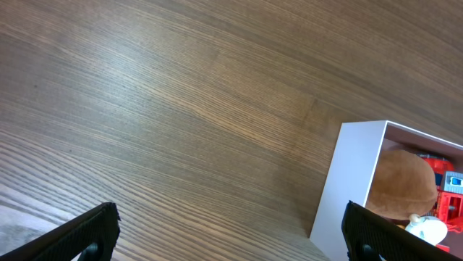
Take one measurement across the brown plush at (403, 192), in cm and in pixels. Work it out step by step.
True size ≈ 9.1 cm
Edges: (396, 220), (414, 154)
Apparent size = √((414 − 396)² + (220 − 154)²) = 68 px
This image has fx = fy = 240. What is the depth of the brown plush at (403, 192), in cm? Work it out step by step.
Distance = focal length × true size ÷ apparent size = 240 × 9.1 ÷ 68 = 32.1 cm
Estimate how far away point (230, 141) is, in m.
0.35
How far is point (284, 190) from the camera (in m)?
0.36
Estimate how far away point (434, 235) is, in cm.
31.3
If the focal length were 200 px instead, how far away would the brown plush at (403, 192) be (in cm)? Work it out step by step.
Distance = focal length × true size ÷ apparent size = 200 × 9.1 ÷ 68 = 26.8 cm
